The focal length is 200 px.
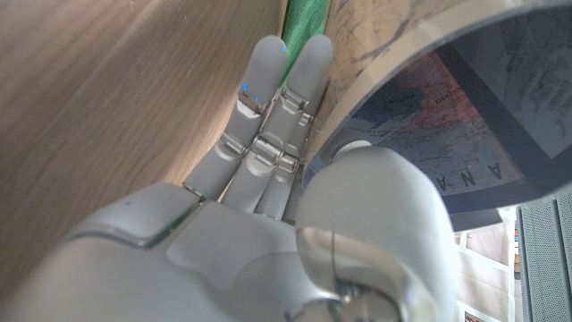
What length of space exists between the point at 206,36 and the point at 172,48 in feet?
0.181

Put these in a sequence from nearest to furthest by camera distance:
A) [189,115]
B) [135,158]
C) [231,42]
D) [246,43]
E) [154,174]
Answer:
[135,158]
[154,174]
[189,115]
[231,42]
[246,43]

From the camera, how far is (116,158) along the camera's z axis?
6.42 inches

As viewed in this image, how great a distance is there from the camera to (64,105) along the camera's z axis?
0.124 m

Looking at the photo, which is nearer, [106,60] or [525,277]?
[106,60]

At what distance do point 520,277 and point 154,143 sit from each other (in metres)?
1.043

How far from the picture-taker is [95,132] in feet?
0.472

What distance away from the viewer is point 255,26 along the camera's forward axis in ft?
1.092

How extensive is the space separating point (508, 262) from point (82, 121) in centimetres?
105.5

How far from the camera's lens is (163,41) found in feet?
0.581

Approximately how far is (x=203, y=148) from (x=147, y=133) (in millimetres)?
92

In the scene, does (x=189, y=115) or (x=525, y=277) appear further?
(x=525, y=277)

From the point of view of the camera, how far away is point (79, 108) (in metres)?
0.131

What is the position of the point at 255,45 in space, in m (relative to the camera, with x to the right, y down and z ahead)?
(-0.060, -0.199, 0.349)

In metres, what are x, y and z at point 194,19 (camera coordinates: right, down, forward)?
(-0.098, -0.142, 0.205)

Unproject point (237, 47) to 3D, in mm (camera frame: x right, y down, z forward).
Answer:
(-78, -166, 297)

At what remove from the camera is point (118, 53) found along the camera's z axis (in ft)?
0.476

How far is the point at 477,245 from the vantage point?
26.56 inches

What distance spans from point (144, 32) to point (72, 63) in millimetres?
58

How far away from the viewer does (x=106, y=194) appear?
162 mm

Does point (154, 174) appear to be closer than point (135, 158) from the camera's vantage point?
No

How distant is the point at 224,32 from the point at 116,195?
0.704 feet

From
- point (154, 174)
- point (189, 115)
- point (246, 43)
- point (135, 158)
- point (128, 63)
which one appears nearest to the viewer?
point (128, 63)
